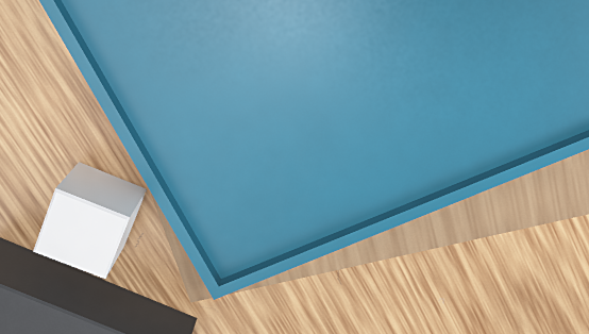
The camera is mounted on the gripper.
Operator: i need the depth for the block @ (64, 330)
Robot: Somewhere near 37.4 cm.
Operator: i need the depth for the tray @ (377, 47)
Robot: Somewhere near 34.8 cm.
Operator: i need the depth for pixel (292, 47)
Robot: Somewhere near 35.0 cm.
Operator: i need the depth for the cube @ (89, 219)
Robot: Somewhere near 35.4 cm.
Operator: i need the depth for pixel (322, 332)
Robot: Somewhere near 40.9 cm.
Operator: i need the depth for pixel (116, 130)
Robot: Somewhere near 36.2 cm.
